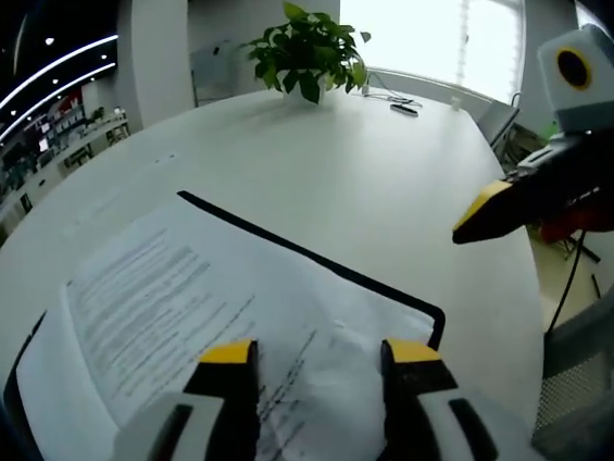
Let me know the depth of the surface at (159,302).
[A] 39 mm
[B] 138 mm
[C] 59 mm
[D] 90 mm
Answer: [B] 138 mm
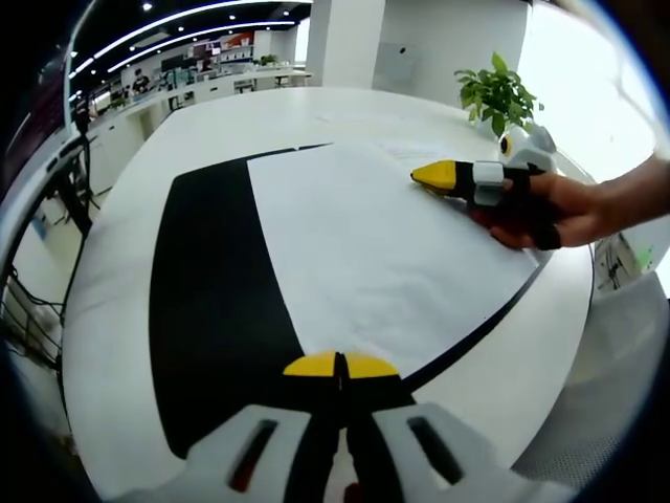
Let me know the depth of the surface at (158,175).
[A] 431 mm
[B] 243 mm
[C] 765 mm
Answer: [B] 243 mm
